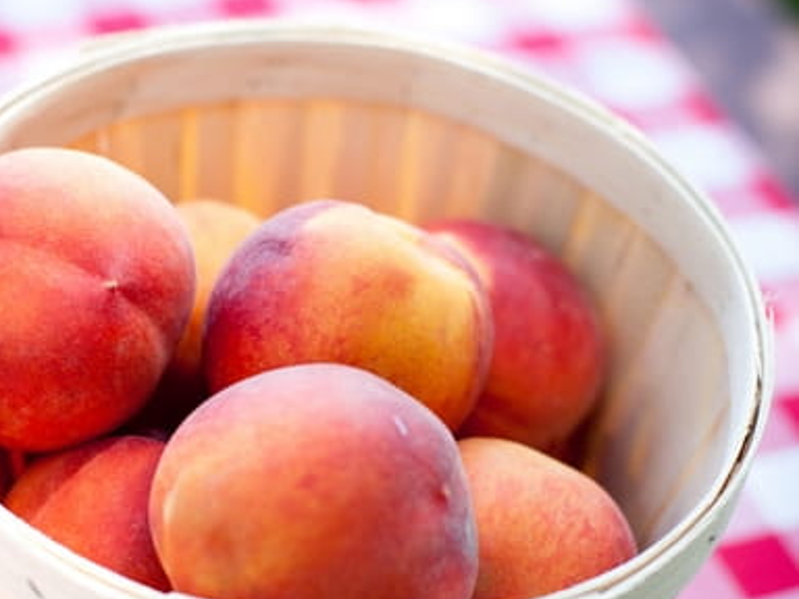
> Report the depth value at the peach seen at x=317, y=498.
0.563 meters
